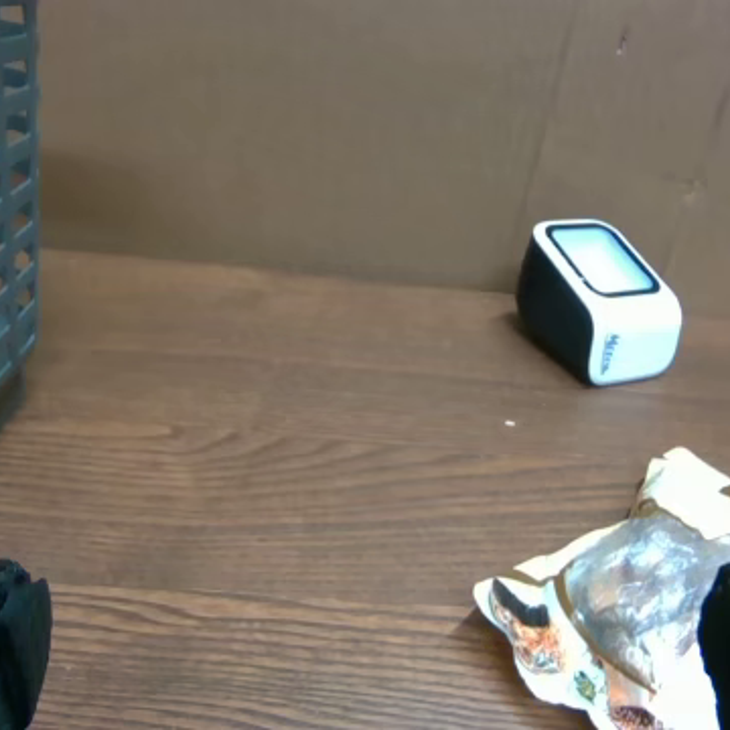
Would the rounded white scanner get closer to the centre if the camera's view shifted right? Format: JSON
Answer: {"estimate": "yes"}
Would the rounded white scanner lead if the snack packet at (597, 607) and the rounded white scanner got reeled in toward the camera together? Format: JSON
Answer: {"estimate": "no"}
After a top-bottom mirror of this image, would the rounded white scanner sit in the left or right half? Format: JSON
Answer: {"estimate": "right"}
